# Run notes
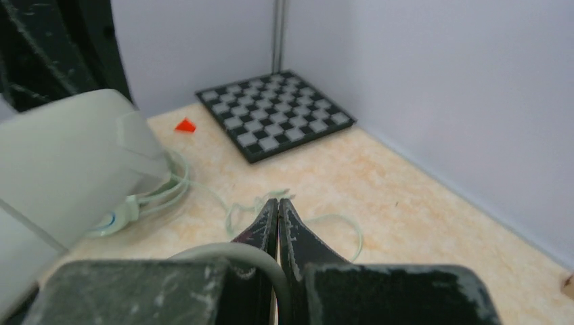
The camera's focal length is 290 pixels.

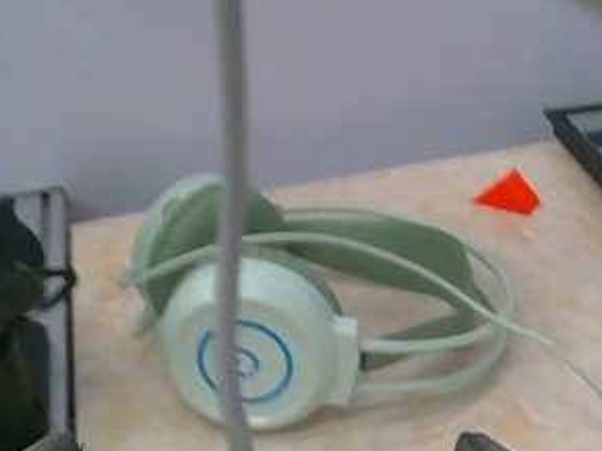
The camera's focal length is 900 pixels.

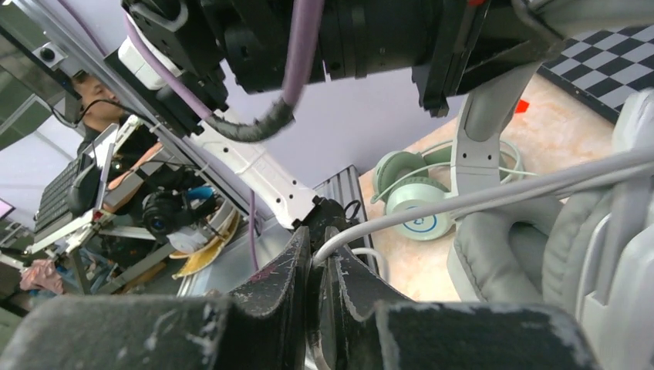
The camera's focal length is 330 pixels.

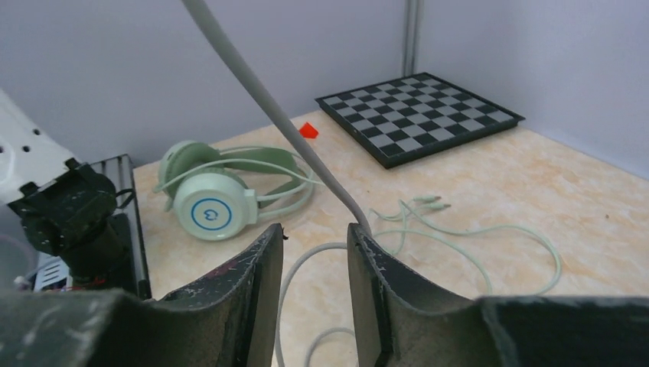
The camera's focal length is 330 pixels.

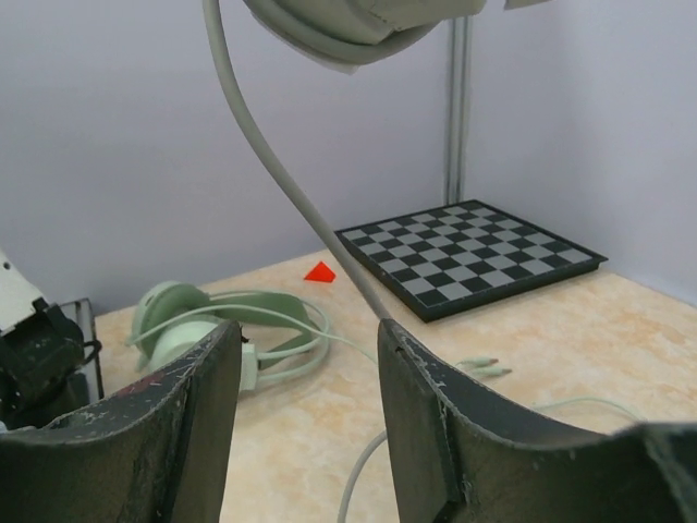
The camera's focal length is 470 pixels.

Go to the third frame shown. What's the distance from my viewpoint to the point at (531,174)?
478 millimetres
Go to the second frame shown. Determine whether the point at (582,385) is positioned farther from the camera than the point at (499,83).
nope
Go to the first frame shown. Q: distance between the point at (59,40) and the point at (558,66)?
616 millimetres
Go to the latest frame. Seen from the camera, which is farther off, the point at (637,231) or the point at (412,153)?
the point at (412,153)
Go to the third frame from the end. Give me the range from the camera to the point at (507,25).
189 millimetres
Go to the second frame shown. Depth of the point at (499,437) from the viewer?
483 millimetres
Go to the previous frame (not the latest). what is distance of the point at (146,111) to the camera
651 millimetres
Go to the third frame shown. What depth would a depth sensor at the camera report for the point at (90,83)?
705 millimetres
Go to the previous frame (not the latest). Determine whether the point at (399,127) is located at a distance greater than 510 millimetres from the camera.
yep
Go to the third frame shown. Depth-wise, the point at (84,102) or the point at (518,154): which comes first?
the point at (518,154)
